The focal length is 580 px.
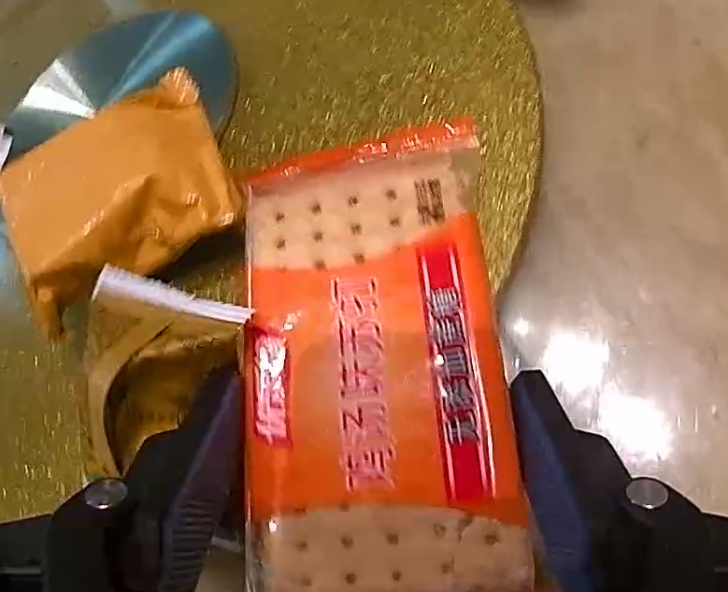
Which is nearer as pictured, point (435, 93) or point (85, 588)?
point (85, 588)

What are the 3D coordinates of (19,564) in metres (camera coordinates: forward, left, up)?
(0.069, 0.051, -0.042)

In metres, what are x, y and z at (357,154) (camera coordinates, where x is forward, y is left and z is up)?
(0.142, 0.002, 0.035)

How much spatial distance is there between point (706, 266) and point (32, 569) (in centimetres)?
17.9

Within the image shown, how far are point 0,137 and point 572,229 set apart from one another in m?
0.219

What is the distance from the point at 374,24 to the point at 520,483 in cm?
16.1

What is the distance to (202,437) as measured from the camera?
9.6cm

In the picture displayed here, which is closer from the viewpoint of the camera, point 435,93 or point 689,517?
point 689,517

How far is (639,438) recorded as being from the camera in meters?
0.140

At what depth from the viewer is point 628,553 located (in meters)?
0.071

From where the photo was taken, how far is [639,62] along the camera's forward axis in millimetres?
181

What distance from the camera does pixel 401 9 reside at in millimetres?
191

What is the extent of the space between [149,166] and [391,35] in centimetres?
9.7

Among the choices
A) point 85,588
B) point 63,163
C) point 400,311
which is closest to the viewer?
point 85,588

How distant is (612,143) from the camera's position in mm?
172

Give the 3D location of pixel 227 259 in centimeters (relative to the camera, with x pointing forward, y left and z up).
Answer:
(16.6, 4.0, 1.0)

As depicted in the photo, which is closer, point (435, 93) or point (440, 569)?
point (440, 569)

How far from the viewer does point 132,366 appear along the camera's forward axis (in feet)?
0.413

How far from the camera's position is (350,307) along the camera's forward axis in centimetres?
12.3

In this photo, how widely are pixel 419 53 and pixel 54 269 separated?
134 mm

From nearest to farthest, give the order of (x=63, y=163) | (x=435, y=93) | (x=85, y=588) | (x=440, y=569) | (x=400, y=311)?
1. (x=85, y=588)
2. (x=440, y=569)
3. (x=400, y=311)
4. (x=63, y=163)
5. (x=435, y=93)

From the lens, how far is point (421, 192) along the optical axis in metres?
0.134

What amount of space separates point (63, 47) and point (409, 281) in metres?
0.223
